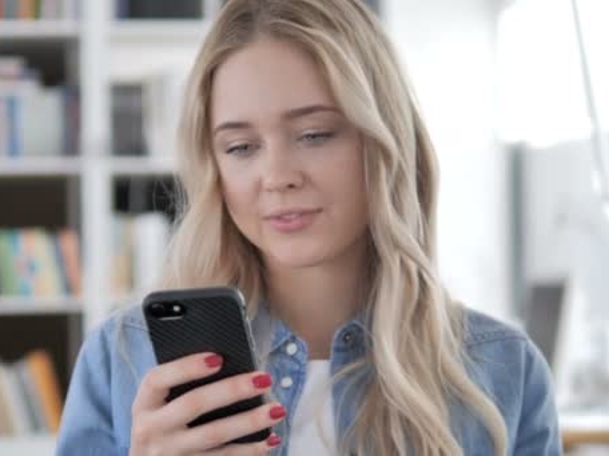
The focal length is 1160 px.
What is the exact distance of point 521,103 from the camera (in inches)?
196

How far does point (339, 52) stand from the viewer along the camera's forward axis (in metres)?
1.24

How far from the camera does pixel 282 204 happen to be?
1205 millimetres

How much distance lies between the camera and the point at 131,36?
3.46m

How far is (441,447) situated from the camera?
4.05 ft

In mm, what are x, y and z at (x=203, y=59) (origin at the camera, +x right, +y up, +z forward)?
(-114, 191, 1303)

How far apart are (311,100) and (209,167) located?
16 centimetres

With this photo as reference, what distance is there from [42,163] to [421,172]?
87.4 inches

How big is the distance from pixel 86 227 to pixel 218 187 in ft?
6.96

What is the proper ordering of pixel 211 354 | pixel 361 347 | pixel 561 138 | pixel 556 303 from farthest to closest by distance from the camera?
pixel 561 138
pixel 556 303
pixel 361 347
pixel 211 354

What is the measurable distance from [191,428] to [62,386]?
2.57 meters

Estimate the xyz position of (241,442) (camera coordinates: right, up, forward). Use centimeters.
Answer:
(-6, -21, 111)

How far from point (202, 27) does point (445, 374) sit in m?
2.31

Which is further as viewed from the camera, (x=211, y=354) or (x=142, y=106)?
(x=142, y=106)

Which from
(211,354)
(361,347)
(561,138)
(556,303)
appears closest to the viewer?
(211,354)

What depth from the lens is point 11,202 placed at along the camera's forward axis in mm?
3657

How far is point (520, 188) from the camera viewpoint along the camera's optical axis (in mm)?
5144

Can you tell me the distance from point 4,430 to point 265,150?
94.4 inches

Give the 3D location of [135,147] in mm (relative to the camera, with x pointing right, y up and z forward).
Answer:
(-510, 244, 3481)

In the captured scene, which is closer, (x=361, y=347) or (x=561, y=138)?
(x=361, y=347)

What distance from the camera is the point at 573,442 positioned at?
2.60 m

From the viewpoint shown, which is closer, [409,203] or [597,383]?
[409,203]

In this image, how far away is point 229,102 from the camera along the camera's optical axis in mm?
1254
